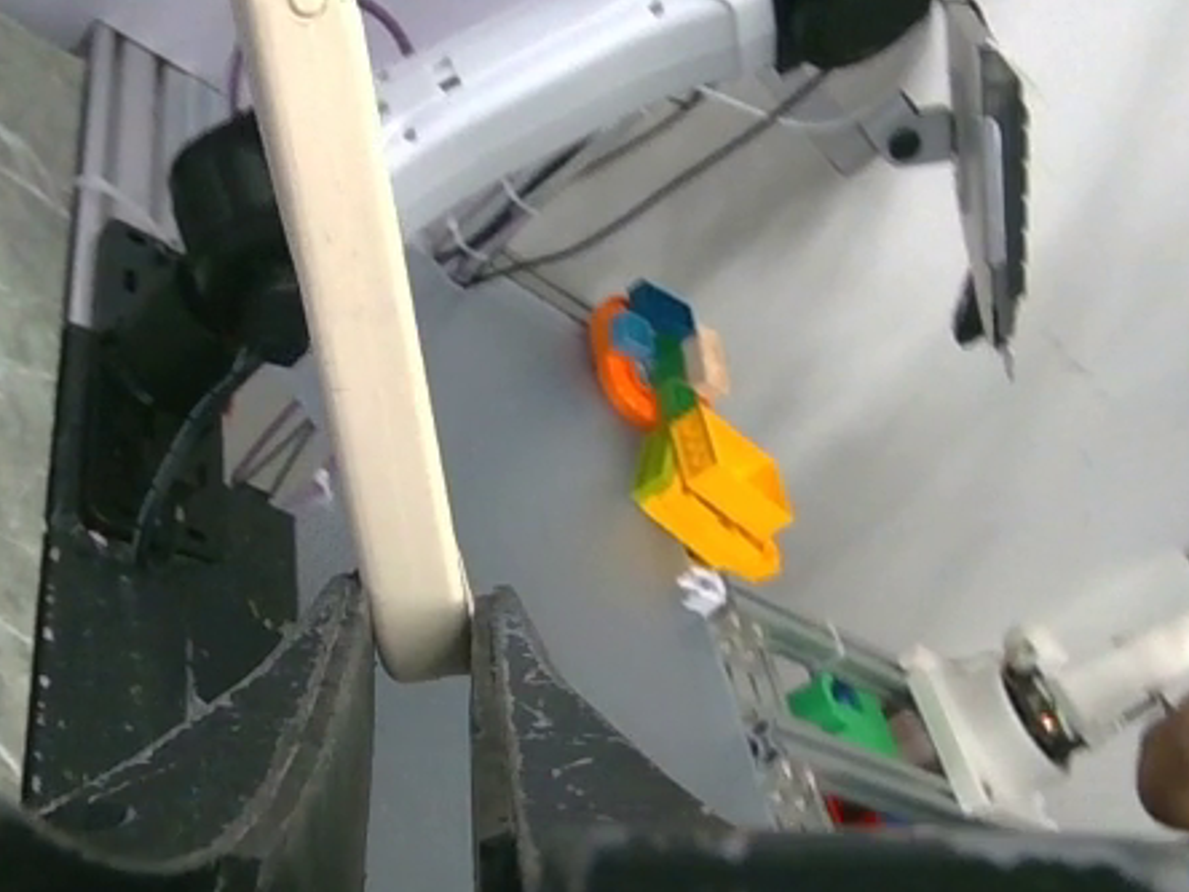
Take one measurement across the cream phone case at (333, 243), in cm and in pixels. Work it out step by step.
Actual size ≈ 1.1 cm
Endpoints: (297, 252), (396, 230)
Apparent size = sqrt((396 - 297)^2 + (252 - 230)^2) = 101 px
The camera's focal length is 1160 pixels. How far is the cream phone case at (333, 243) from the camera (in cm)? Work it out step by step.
Depth = focal length * actual size / apparent size = 1160 * 1.1 / 101 = 12.6 cm
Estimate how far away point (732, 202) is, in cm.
111.9
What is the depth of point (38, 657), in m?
0.440
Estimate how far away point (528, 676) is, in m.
0.106
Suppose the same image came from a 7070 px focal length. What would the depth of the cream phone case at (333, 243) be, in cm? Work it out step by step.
Depth = focal length * actual size / apparent size = 7070 * 1.1 / 101 = 77.0 cm
